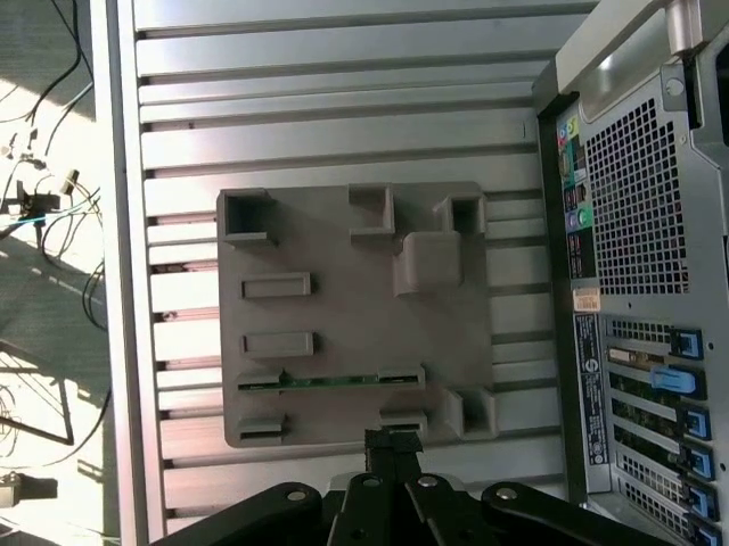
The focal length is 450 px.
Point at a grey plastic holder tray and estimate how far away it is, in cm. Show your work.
Pixel: (355, 329)
Opposite edges: (221, 320), (488, 309)
Span in pixels = √((488 − 221)² + (320 − 309)²) = 267 px
Actual span ≈ 21.4 cm
Depth = focal length × actual span ÷ span in pixels = 450 × 21.4 ÷ 267 = 36.1 cm
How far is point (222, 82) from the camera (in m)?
0.375
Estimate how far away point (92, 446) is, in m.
1.171
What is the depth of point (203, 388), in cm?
36.6
